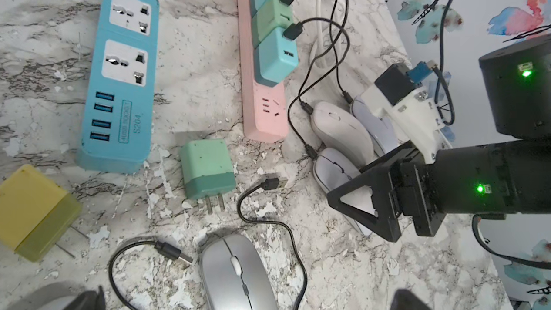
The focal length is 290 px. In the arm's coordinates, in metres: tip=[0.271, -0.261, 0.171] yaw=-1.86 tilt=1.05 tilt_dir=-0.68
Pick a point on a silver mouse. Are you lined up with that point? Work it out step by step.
Silver mouse: at (236, 281)
Spot straight below the gripper: (124, 296)
Error right in the image ≈ 0.081 m
Error up in the image ≈ 0.008 m
Image right, in the arm's axes = (cos(yaw), sin(yaw)) = (cos(-1.86), sin(-1.86)) = (-0.285, -0.958)
Image up, in the arm's axes = (-sin(yaw), cos(yaw)) = (0.958, -0.285)
Move = error right × image right + error up × image up = 0.081 × (-0.285, -0.958) + 0.008 × (0.958, -0.285) = (-0.015, -0.080) m
Goal = tip + move = (0.271, -0.261) + (-0.015, -0.080) = (0.256, -0.341) m
Length of the move = √((-0.015)² + (-0.080)²) = 0.081 m
Lined up (within 0.02 m)? 0.081 ≥ 0.02, so no
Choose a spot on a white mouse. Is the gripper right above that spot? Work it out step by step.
White mouse: at (340, 131)
Spot straight below the gripper: (124, 296)
Error right in the image ≈ 0.228 m
Error up in the image ≈ 0.172 m
Image right, in the arm's axes = (cos(yaw), sin(yaw)) = (cos(-1.86), sin(-1.86)) = (-0.285, -0.958)
Image up, in the arm's axes = (-sin(yaw), cos(yaw)) = (0.958, -0.285)
Move = error right × image right + error up × image up = 0.228 × (-0.285, -0.958) + 0.172 × (0.958, -0.285) = (0.100, -0.267) m
Goal = tip + move = (0.271, -0.261) + (0.100, -0.267) = (0.371, -0.528) m
Length of the move = √(0.100² + (-0.267)²) = 0.285 m
Lined up (within 0.02 m)? 0.285 ≥ 0.02, so no
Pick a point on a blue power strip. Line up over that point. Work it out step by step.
Blue power strip: at (114, 149)
Spot straight below the gripper: (124, 296)
Error right in the image ≈ -0.031 m
Error up in the image ≈ 0.090 m
Image right, in the arm's axes = (cos(yaw), sin(yaw)) = (cos(-1.86), sin(-1.86)) = (-0.285, -0.958)
Image up, in the arm's axes = (-sin(yaw), cos(yaw)) = (0.958, -0.285)
Move = error right × image right + error up × image up = -0.031 × (-0.285, -0.958) + 0.090 × (0.958, -0.285) = (0.095, 0.004) m
Goal = tip + move = (0.271, -0.261) + (0.095, 0.004) = (0.366, -0.257) m
Length of the move = √(0.095² + 0.004²) = 0.095 m
Lined up before moving (within 0.02 m)? 0.095 ≥ 0.02, so no
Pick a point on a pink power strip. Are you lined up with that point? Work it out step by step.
Pink power strip: at (265, 104)
Spot straight below the gripper: (124, 296)
Error right in the image ≈ 0.110 m
Error up in the image ≈ 0.173 m
Image right, in the arm's axes = (cos(yaw), sin(yaw)) = (cos(-1.86), sin(-1.86)) = (-0.285, -0.958)
Image up, in the arm's axes = (-sin(yaw), cos(yaw)) = (0.958, -0.285)
Move = error right × image right + error up × image up = 0.110 × (-0.285, -0.958) + 0.173 × (0.958, -0.285) = (0.134, -0.155) m
Goal = tip + move = (0.271, -0.261) + (0.134, -0.155) = (0.405, -0.416) m
Length of the move = √(0.134² + (-0.155)²) = 0.205 m
Lined up (within 0.02 m)? 0.205 ≥ 0.02, so no
